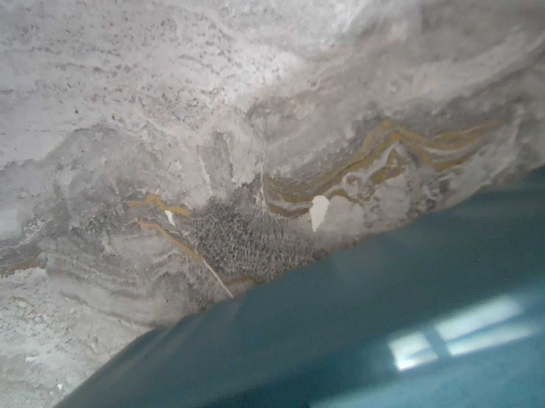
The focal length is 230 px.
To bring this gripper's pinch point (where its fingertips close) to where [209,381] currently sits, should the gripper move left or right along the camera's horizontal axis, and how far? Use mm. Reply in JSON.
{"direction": "left", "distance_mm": 18}

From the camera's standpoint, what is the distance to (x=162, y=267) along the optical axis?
0.315 feet

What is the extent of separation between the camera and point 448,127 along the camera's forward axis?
80 millimetres

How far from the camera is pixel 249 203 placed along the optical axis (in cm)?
8.9

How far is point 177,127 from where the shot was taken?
8.8 cm

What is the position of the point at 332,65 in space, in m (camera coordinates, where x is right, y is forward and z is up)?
(0.020, 0.081, 0.045)

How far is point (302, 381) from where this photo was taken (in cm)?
8.2

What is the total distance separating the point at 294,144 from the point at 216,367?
8.6cm

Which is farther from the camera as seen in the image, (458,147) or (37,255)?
(37,255)

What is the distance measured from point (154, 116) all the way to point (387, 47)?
86 mm

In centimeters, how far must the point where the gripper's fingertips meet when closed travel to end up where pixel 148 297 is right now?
5.1

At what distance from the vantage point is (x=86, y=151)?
3.66 inches

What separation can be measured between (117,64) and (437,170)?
124mm

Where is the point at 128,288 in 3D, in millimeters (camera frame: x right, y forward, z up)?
(-65, 99, -36)

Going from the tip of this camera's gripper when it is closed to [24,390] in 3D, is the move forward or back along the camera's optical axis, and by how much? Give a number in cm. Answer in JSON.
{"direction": "forward", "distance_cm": 1.9}

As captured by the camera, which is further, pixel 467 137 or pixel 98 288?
pixel 98 288

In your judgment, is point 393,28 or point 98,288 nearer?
point 393,28

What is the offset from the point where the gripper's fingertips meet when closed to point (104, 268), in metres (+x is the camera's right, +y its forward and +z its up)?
(-0.070, 0.005, 0.025)

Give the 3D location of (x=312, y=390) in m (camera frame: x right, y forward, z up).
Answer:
(0.014, 0.083, -0.064)

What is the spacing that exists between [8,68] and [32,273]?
8.8 centimetres

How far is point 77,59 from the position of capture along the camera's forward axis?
3.50 inches

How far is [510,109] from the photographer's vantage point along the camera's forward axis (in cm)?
7.8

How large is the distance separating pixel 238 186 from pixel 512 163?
9.1cm

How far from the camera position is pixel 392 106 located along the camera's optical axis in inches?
3.18

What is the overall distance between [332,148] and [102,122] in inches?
3.66
